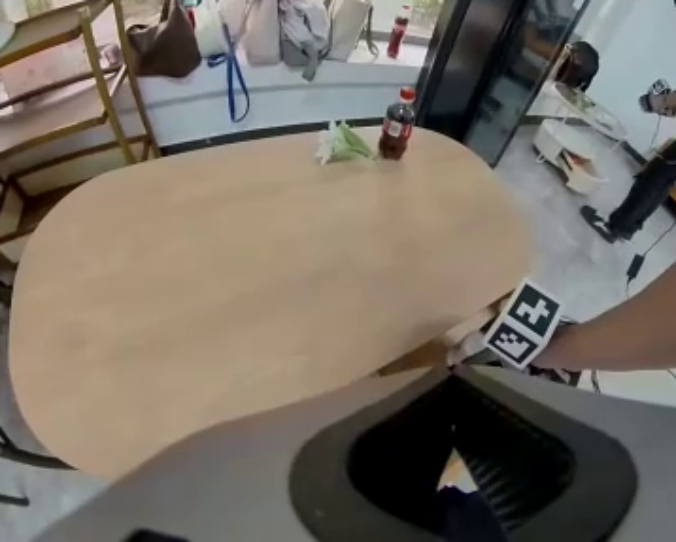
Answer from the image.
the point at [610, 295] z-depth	955 millimetres.
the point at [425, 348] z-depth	443 millimetres.
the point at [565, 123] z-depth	1444 millimetres.
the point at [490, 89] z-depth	804 millimetres.
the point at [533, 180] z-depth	1318 millimetres.
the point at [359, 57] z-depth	1001 millimetres.
